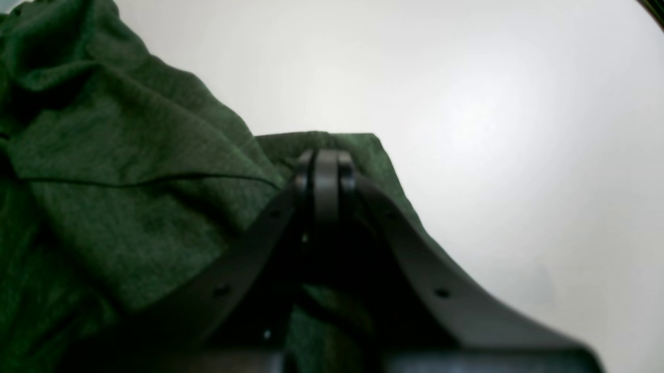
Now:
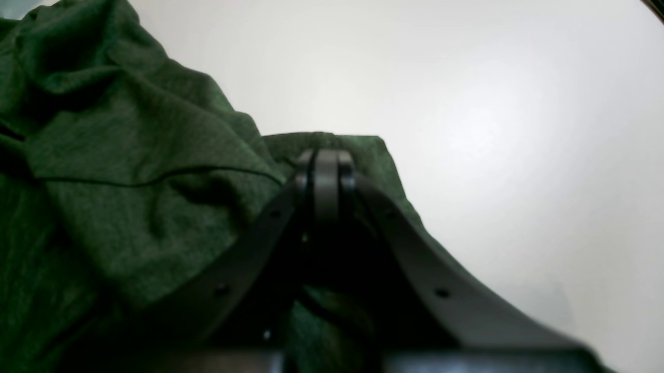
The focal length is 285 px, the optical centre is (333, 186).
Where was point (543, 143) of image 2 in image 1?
[541, 146]
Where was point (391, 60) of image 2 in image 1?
[389, 57]
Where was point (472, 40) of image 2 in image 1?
[473, 36]
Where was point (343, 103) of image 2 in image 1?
[339, 101]
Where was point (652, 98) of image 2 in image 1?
[651, 100]
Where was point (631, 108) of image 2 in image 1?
[630, 110]
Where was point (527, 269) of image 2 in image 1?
[521, 274]
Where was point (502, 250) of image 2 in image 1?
[497, 254]
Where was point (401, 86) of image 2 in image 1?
[399, 85]
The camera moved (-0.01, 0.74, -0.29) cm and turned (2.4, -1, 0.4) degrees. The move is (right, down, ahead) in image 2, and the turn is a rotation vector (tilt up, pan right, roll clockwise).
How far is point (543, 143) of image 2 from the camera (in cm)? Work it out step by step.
In image 1: (541, 146)
Lens distortion: small
With the camera's turn undone = (541, 146) rotated by (-2.4, 1, -0.4) degrees = (547, 156)
Shift in y = 156 - 143 = 13 px
Pixels from centre = 156 - 186 = -30 px
Depth = (focal length * move down - pixels from centre * move ahead) / shift = (285 * 0.74 - (-30) * (-0.29)) / 13 = (210.9 - 8.7) / 13 = 202.2 / 13 = 15.6 cm
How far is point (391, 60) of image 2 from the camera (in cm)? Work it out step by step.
In image 1: (389, 57)
Lens distortion: small
With the camera's turn undone = (389, 57) rotated by (-2.4, 1, -0.4) degrees = (392, 70)
Shift in y = 70 - 60 = 10 px
Pixels from centre = 70 - 186 = -116 px
Depth = (focal length * move down - pixels from centre * move ahead) / shift = (285 * 0.74 - (-116) * (-0.29)) / 10 = (210.9 - 33.64) / 10 = 177.26 / 10 = 17.7 cm
